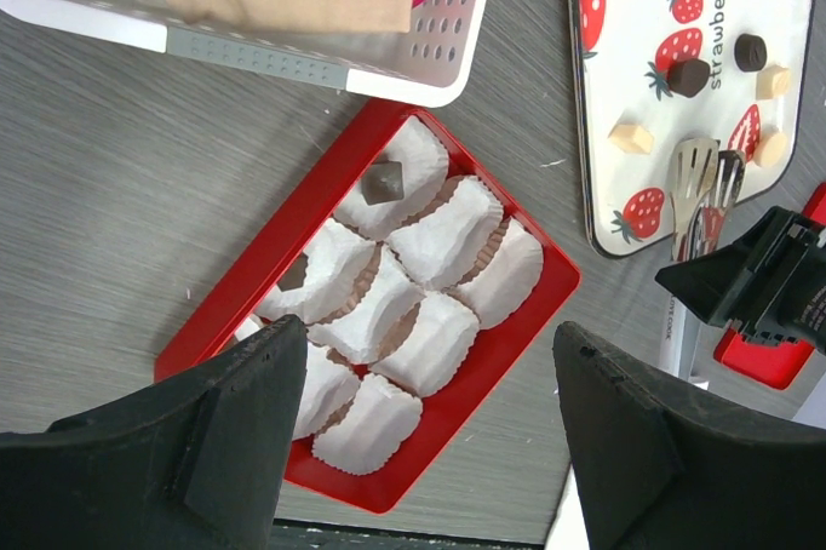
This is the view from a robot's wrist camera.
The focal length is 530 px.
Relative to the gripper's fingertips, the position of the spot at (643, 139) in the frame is higher.
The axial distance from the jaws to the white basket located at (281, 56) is 14.1 cm.
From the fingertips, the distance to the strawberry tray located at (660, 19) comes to 39.1 cm.
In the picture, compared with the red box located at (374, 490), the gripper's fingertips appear higher.
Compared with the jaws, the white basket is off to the left.
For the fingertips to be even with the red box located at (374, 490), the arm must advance 4.8 cm.
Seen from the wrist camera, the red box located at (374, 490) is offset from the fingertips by 4.8 cm to the left.
